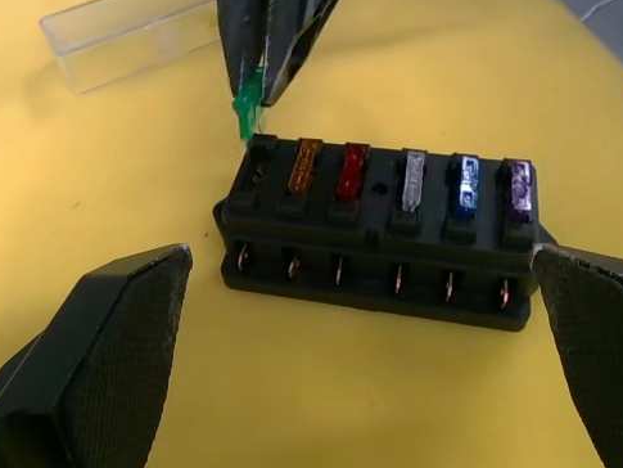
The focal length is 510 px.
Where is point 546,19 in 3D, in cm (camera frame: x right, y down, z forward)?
(12.2, -11.1, 25.8)

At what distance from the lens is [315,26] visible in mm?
127

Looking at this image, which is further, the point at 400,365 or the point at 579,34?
the point at 579,34

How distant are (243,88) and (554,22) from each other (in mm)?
198

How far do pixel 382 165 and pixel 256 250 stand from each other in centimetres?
4.7

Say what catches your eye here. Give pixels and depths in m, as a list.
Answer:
- fuse box (383, 241): 0.141 m

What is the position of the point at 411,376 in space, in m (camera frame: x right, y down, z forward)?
(0.030, 0.042, 0.151)

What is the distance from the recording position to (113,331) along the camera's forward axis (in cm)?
6.8

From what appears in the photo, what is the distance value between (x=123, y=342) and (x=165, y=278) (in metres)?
0.02

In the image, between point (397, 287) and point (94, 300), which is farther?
point (397, 287)

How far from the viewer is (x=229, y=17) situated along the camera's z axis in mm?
126

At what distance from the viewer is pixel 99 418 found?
6.4cm

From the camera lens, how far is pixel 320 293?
0.516 feet

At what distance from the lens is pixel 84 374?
0.06 m

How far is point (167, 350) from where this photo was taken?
3.51 inches

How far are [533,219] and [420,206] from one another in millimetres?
30

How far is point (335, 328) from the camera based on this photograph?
162mm

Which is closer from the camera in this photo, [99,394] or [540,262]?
[99,394]
